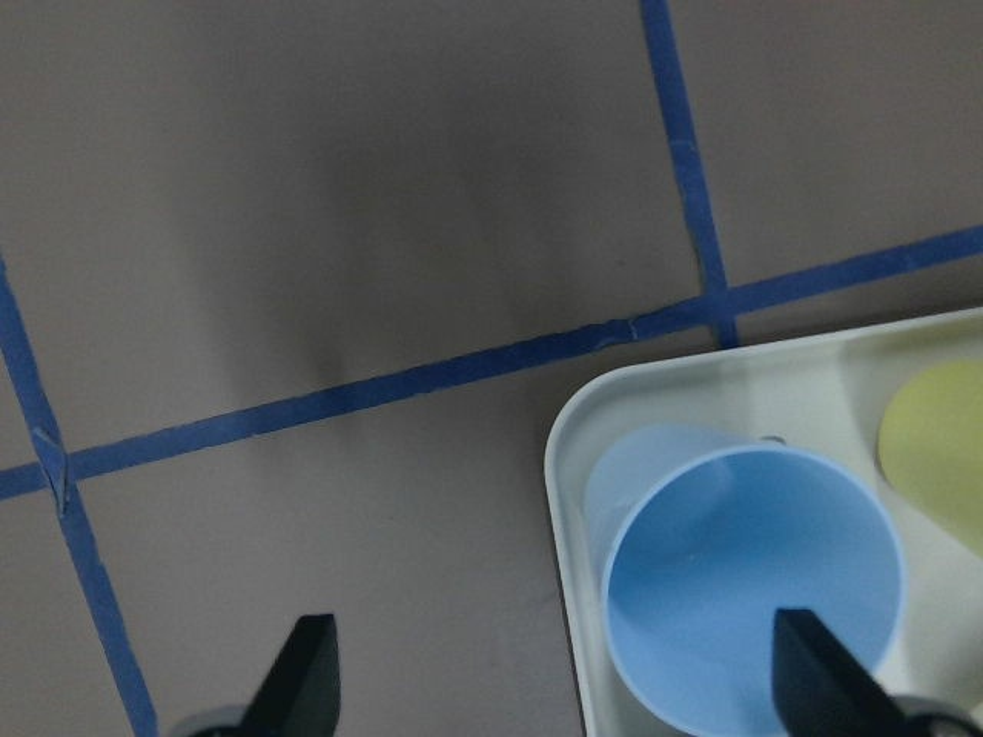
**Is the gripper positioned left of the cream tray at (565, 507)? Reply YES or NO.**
YES

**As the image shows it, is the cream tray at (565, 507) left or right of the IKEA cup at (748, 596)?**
left

